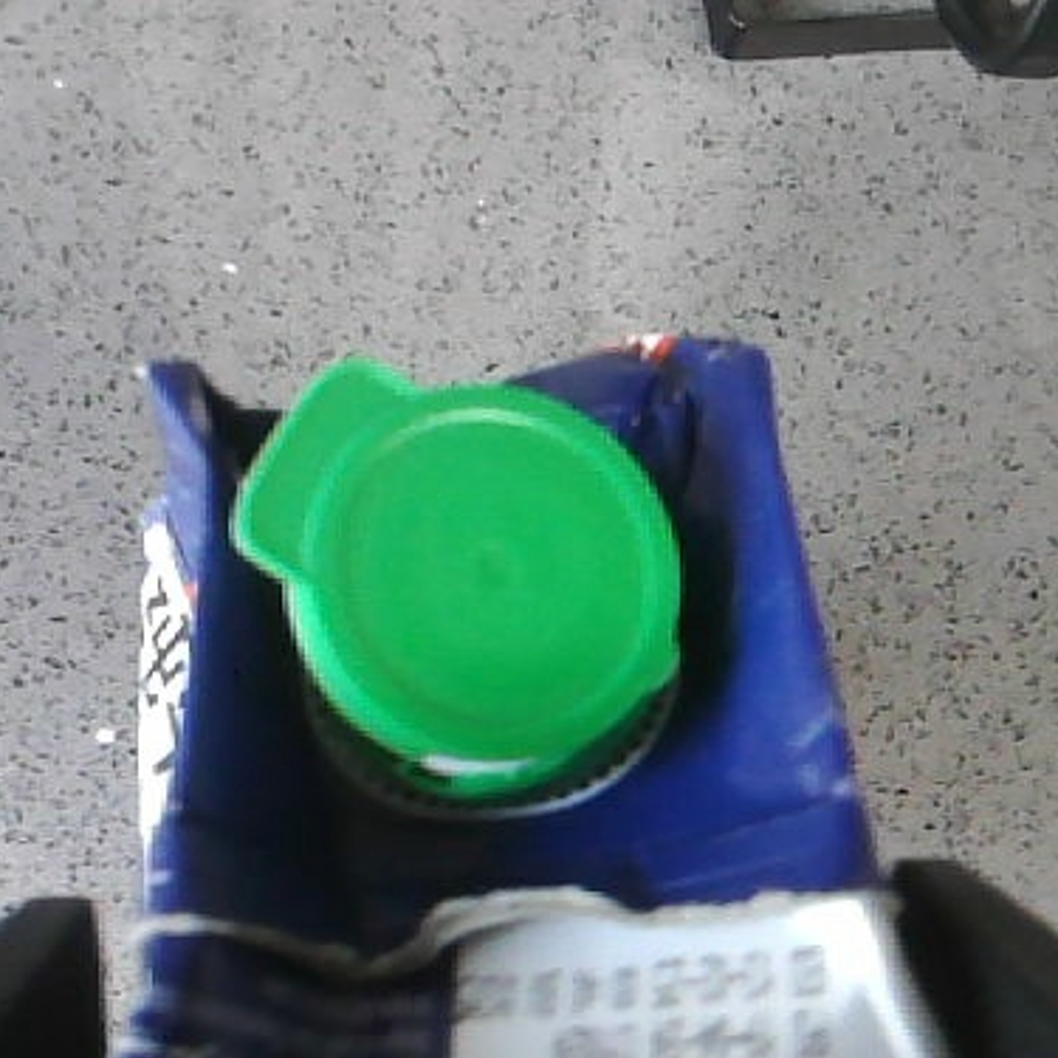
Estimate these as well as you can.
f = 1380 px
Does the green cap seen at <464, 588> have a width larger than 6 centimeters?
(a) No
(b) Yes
(a)
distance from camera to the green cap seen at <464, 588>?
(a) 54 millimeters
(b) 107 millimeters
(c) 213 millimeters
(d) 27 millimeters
(b)
